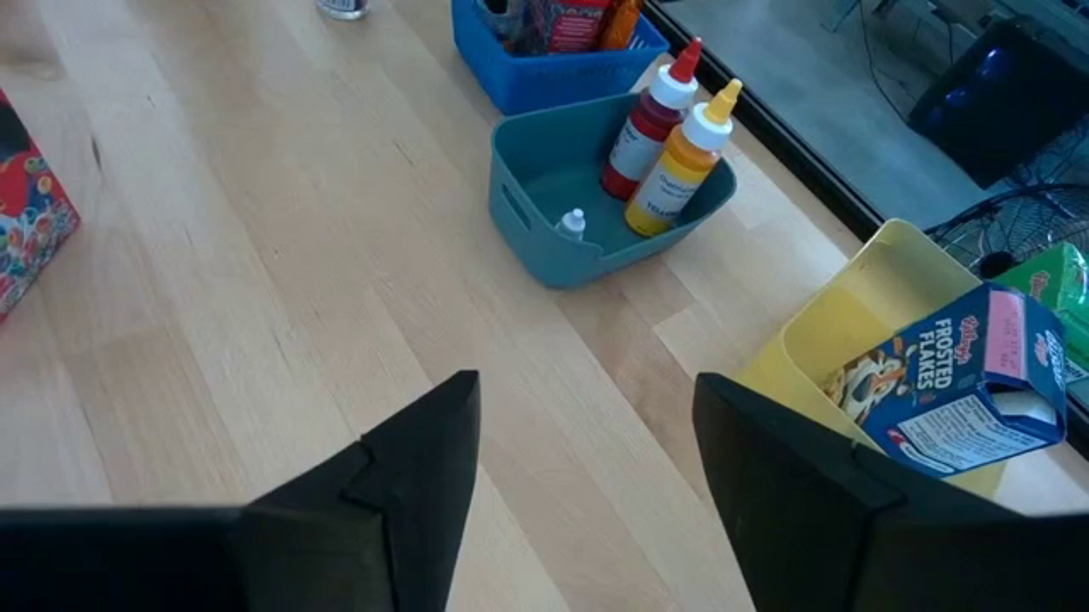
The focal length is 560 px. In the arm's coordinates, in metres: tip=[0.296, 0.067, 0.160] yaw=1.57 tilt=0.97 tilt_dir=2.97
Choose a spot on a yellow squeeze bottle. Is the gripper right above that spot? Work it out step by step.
Yellow squeeze bottle: pixel (698, 138)
Going straight down, the gripper lands at: (473, 555)
Gap right in the picture ≈ 0.107 m
Gap up in the picture ≈ 0.219 m
Picture right, in the arm's axes = (cos(yaw), sin(yaw)) = (cos(1.57), sin(1.57)) = (0.001, 1.000)
Picture up, in the arm's axes = (-sin(yaw), cos(yaw)) = (-1.000, 0.001)
Move = gap right × picture right + gap up × picture up = 0.107 × (0.001, 1.000) + 0.219 × (-1.000, 0.001) = (-0.219, 0.107) m
New position = tip + move = (0.296, 0.067) + (-0.219, 0.107) = (0.077, 0.174) m
Distance to move = √((-0.219)² + 0.107²) = 0.244 m
Lined up (within 0.02 m)? 0.244 ≥ 0.02, so no
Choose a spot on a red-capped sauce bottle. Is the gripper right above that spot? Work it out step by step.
Red-capped sauce bottle: pixel (655, 116)
Going straight down, the gripper lands at: (473, 555)
Gap right in the picture ≈ 0.089 m
Gap up in the picture ≈ 0.249 m
Picture right, in the arm's axes = (cos(yaw), sin(yaw)) = (cos(1.57), sin(1.57)) = (0.001, 1.000)
Picture up, in the arm's axes = (-sin(yaw), cos(yaw)) = (-1.000, 0.001)
Move = gap right × picture right + gap up × picture up = 0.089 × (0.001, 1.000) + 0.249 × (-1.000, 0.001) = (-0.249, 0.089) m
New position = tip + move = (0.296, 0.067) + (-0.249, 0.089) = (0.047, 0.156) m
Distance to move = √((-0.249)² + 0.089²) = 0.264 m
Lined up (within 0.02 m)? 0.264 ≥ 0.02, so no
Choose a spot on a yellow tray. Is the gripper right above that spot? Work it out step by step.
Yellow tray: pixel (902, 279)
Going straight down, the gripper lands at: (473, 555)
Gap right in the picture ≈ 0.292 m
Gap up in the picture ≈ 0.189 m
Picture right, in the arm's axes = (cos(yaw), sin(yaw)) = (cos(1.57), sin(1.57)) = (0.001, 1.000)
Picture up, in the arm's axes = (-sin(yaw), cos(yaw)) = (-1.000, 0.001)
Move = gap right × picture right + gap up × picture up = 0.292 × (0.001, 1.000) + 0.189 × (-1.000, 0.001) = (-0.189, 0.292) m
New position = tip + move = (0.296, 0.067) + (-0.189, 0.292) = (0.107, 0.359) m
Distance to move = √((-0.189)² + 0.292²) = 0.348 m
Lined up (within 0.02 m)? 0.348 ≥ 0.02, so no
